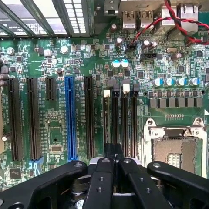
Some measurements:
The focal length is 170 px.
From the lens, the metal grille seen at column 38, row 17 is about 13.7 centimeters away.
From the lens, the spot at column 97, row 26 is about 18.7 centimeters away.
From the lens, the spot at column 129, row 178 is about 9.2 centimeters away.
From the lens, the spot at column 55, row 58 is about 18.6 centimeters away.
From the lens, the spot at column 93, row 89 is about 18.9 centimeters away.
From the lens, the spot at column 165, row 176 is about 10.1 centimeters away.
